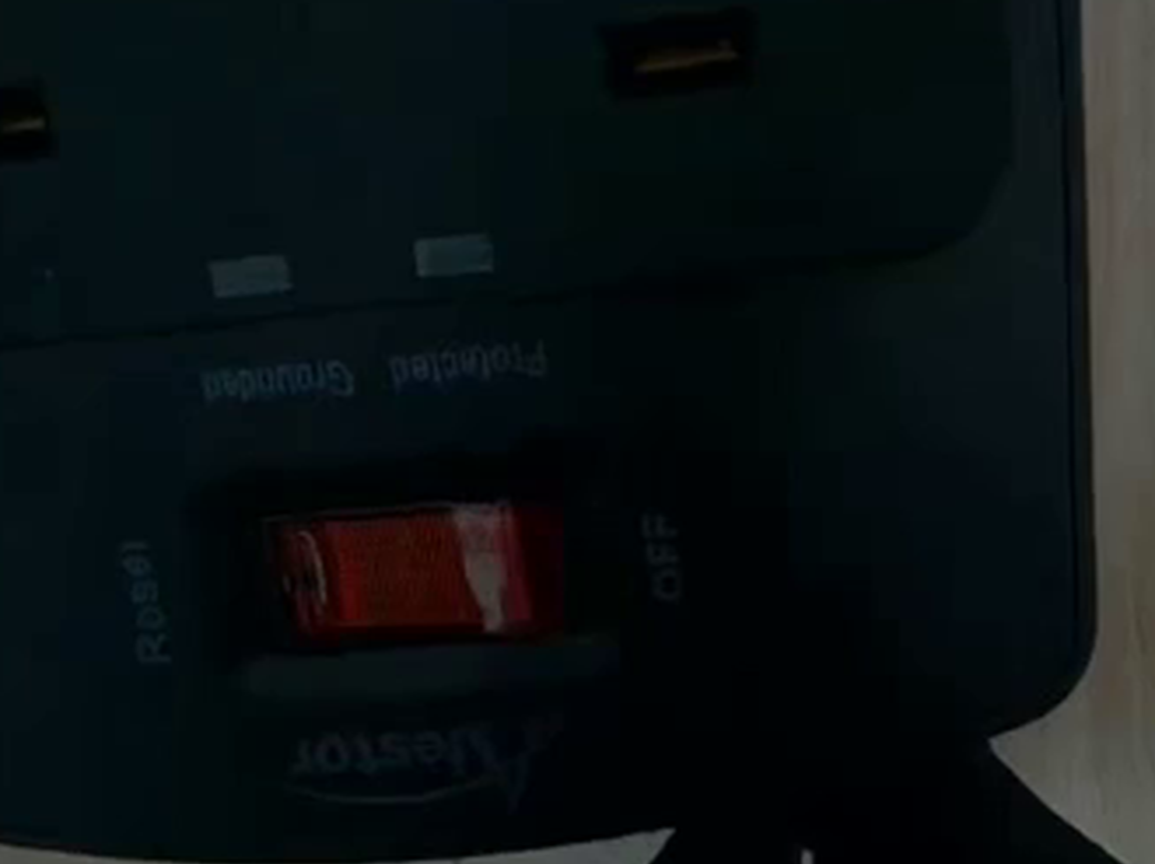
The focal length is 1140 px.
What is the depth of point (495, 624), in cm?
8.0
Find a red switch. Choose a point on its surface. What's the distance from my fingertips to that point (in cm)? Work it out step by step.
Where the fingertips would meet: pixel (846, 779), depth ≈ 10.9 cm
Red switch: pixel (439, 571), depth ≈ 7.9 cm
Ahead = object depth − fingertip depth = 7.9 − 10.9 = -3.0 cm
Right of the fingertips ≈ -3.1 cm
Down from the fingertips ≈ -2.0 cm
Distance = √(ahead² + right² + down²) = √((-3.0)² + (-3.1)² + (-2.0)²) = 4.8 cm
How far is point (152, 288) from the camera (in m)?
0.074
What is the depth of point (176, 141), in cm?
7.2
